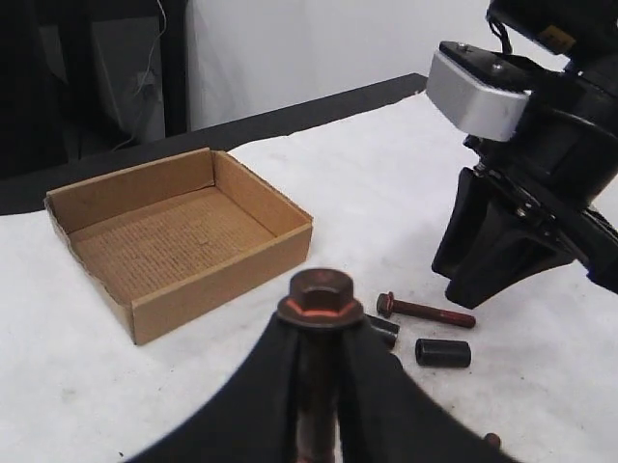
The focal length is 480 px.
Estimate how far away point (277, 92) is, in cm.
117.0
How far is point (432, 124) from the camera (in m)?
0.665
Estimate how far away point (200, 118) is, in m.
1.549
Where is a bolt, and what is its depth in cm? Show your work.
Position in the image: (387, 306)
Opposite edges: (376, 303), (470, 315)
Apparent span = sqrt((470 - 376)**2 + (315 - 303)**2) = 95 px
Real span ~ 7.2 cm
Distance = focal length * real span / apparent span = 480 * 7.2 / 95 = 36.4 cm
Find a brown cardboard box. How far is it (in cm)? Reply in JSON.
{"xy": [177, 233], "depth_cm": 41.9}
